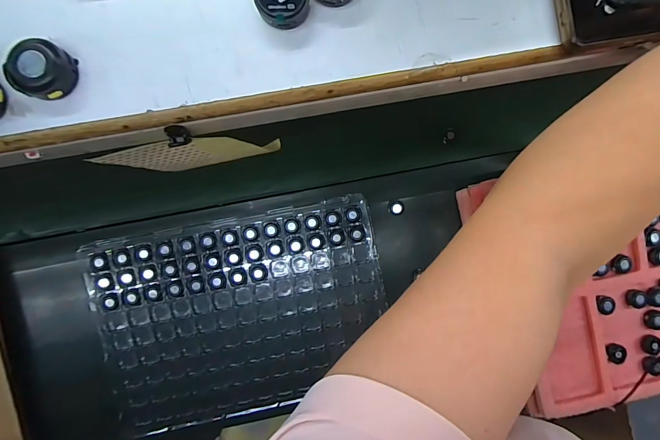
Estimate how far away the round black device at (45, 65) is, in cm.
18.9
